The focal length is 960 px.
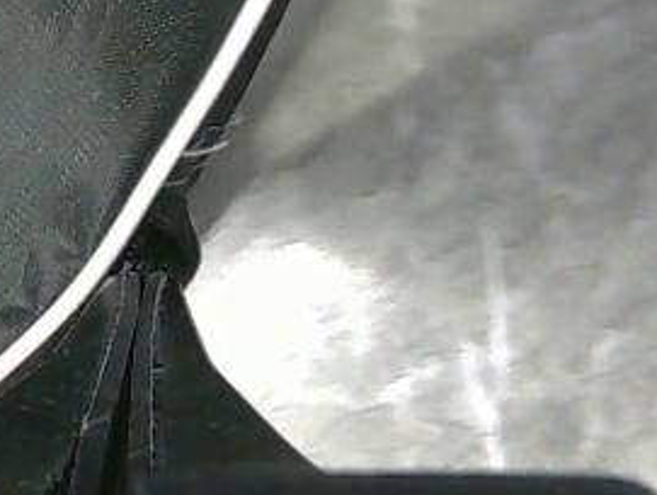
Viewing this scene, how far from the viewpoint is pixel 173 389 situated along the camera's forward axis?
97 mm

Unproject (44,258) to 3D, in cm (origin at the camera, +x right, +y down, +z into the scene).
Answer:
(-4.6, 0.2, 15.1)

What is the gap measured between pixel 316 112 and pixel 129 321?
5.8 centimetres

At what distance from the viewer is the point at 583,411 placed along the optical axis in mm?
180

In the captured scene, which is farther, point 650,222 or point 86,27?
point 650,222

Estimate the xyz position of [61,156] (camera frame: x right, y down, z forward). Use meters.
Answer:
(-0.041, -0.014, 0.143)

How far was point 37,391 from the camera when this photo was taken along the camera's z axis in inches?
3.74

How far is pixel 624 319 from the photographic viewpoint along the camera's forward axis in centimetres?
17.2

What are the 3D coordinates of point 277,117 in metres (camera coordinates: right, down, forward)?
(-0.009, -0.022, 0.164)

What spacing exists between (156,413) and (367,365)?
94 millimetres

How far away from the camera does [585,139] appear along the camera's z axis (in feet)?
0.526

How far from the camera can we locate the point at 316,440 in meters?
0.189

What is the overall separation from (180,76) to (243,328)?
0.061 m

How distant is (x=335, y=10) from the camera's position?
15.6cm

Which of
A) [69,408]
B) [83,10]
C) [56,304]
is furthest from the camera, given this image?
[56,304]

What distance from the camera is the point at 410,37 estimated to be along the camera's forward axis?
15.6cm

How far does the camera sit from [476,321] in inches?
6.90

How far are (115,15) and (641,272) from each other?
0.317 ft

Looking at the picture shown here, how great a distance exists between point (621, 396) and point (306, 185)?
6.6cm

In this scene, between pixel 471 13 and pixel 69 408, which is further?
pixel 471 13

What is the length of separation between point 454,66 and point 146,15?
5.2cm

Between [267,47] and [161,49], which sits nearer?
[161,49]

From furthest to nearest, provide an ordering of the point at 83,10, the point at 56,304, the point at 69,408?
the point at 56,304 > the point at 83,10 > the point at 69,408
